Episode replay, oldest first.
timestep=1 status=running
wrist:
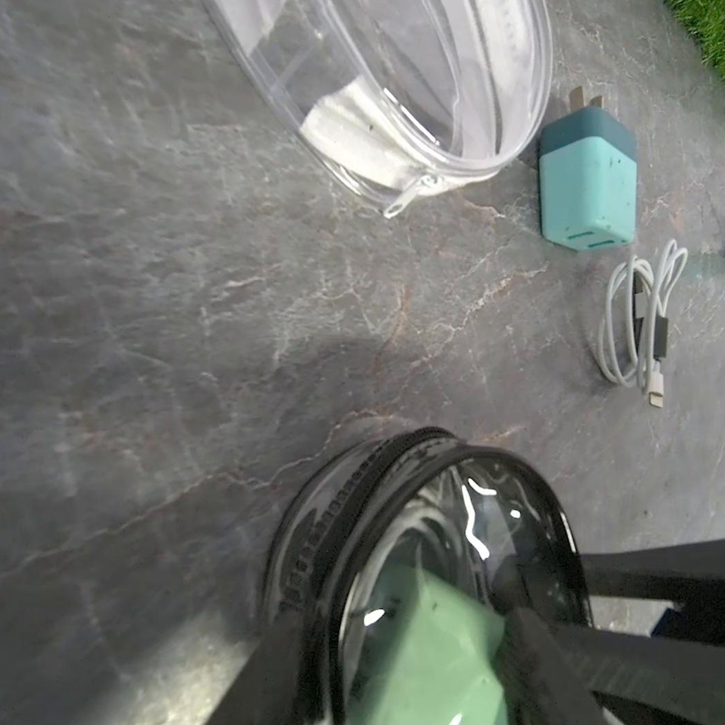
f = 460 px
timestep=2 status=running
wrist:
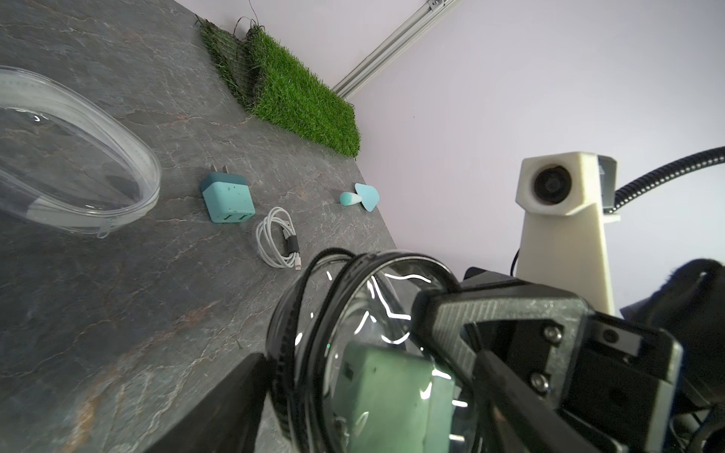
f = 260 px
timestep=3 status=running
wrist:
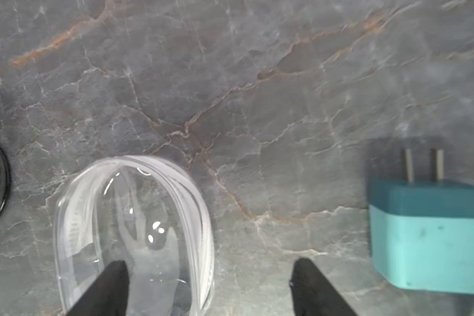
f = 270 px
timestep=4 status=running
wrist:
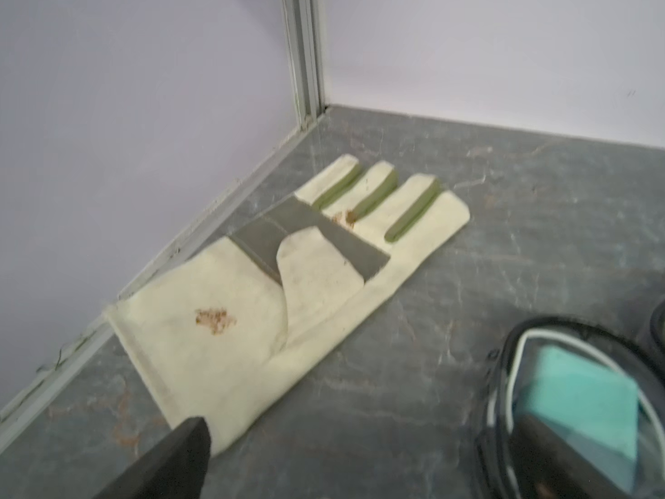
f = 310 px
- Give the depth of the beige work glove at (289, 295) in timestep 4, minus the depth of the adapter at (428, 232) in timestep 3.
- 8 cm
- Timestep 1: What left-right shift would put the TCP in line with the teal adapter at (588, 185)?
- right 7 cm
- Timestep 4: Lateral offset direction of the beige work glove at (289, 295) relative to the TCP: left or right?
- left
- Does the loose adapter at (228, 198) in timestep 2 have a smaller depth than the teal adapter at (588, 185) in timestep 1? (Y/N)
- N
